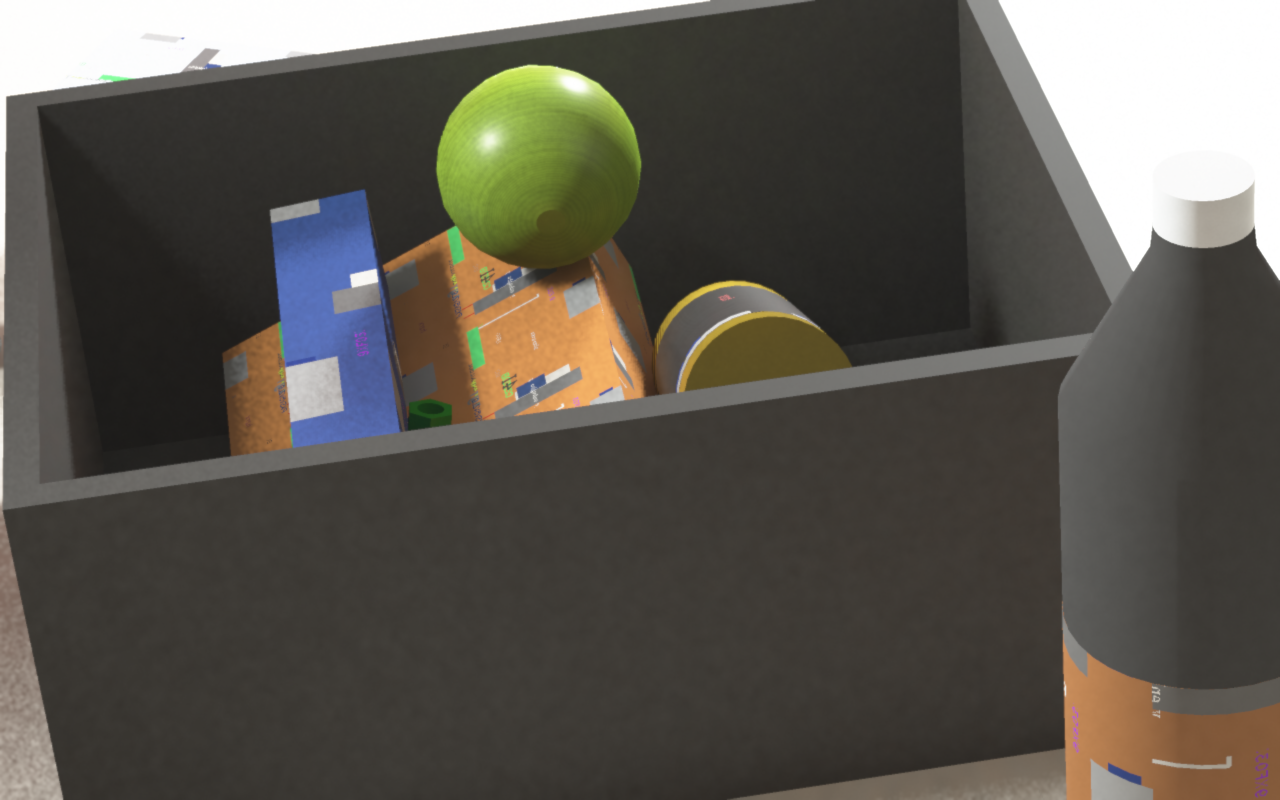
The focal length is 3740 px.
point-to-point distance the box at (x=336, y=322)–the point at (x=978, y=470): 0.3m
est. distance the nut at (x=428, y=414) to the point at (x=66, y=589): 0.2m
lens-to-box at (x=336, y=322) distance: 1.4m
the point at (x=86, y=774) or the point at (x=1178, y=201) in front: the point at (x=1178, y=201)
